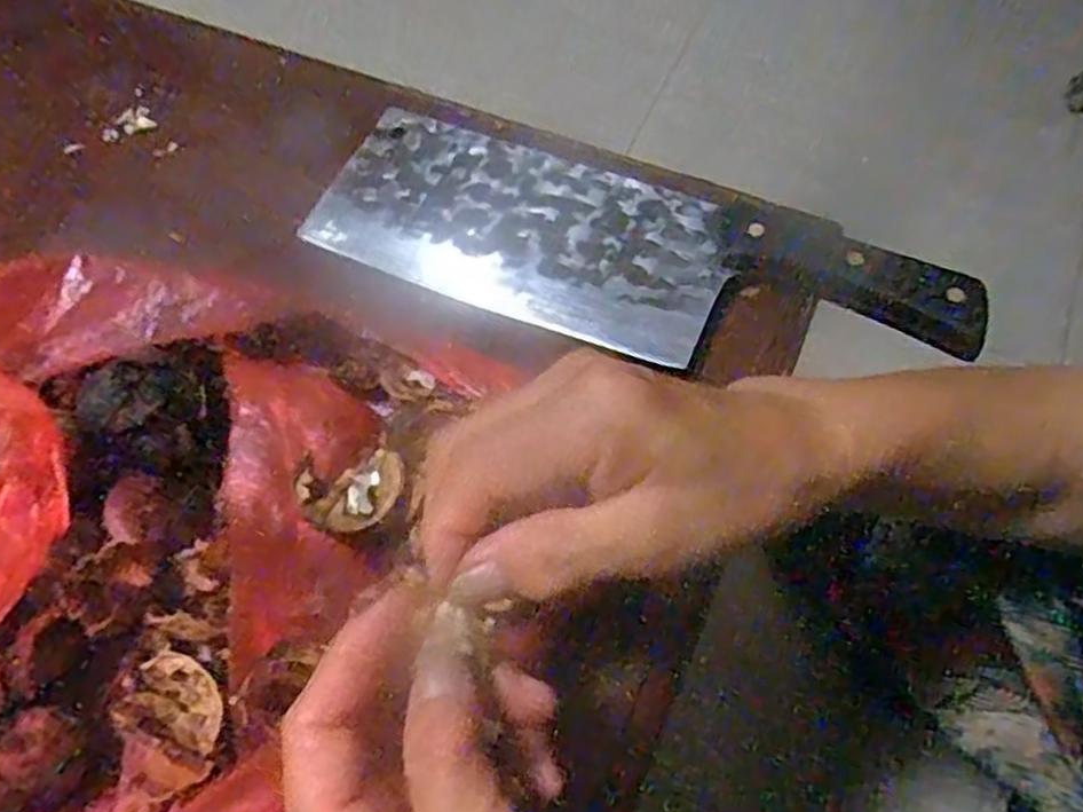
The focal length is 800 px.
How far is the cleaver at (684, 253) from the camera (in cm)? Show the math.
Edge pixels: (330, 182), (976, 359)
Actual span ≈ 30.5 cm
Apparent span = √((976 - 330)² + (359 - 182)²) = 670 px
Depth = focal length × actual span / apparent span = 800 × 30.5 / 670 = 36.4 cm
